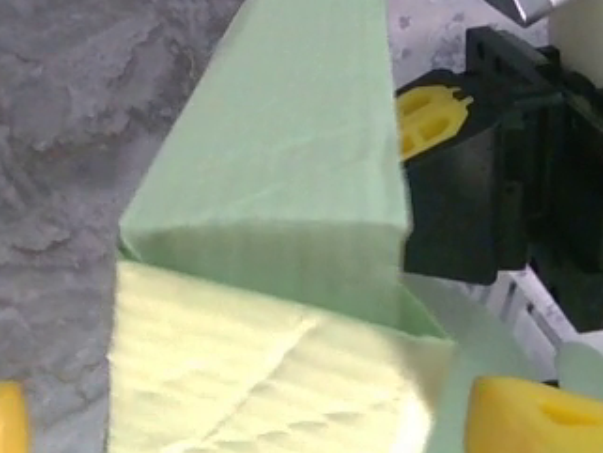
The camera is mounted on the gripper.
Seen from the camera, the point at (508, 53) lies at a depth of 25.8 centimetres.
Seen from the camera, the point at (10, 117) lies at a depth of 43.9 centimetres.
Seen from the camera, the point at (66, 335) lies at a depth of 40.4 centimetres.
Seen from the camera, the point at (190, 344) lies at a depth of 9.4 centimetres.
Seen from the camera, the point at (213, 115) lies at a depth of 12.0 centimetres.
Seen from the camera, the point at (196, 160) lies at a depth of 10.5 centimetres.
